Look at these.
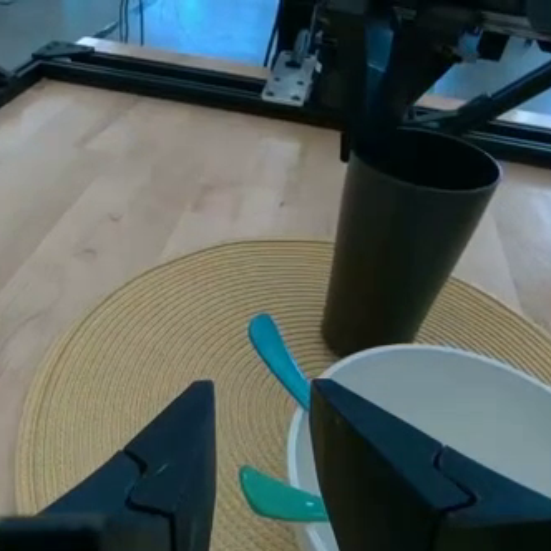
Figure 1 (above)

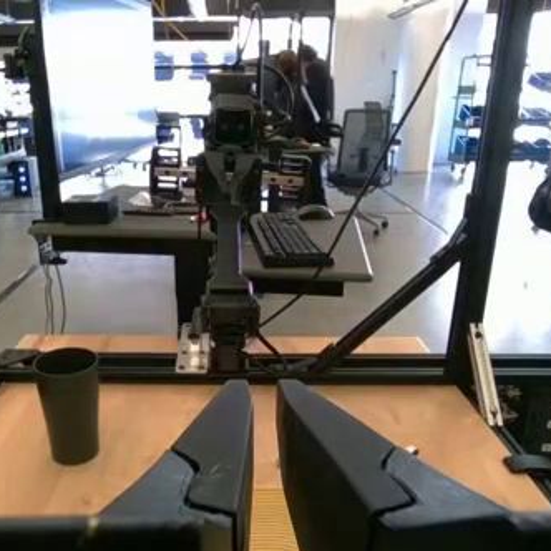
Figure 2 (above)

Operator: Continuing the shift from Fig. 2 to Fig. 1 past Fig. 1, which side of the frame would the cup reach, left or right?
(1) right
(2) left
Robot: 1
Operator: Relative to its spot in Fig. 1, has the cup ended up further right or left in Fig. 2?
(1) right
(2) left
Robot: 2
